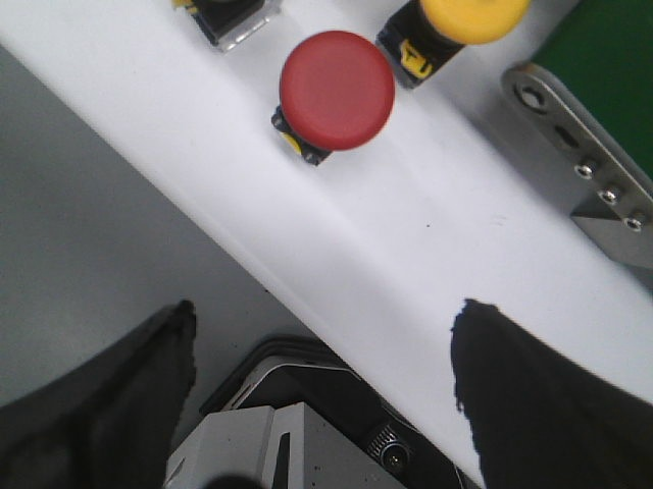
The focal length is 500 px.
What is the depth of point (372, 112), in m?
0.17
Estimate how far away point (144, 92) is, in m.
0.23
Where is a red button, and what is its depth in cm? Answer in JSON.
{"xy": [337, 87], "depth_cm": 16.5}
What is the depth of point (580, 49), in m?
0.17
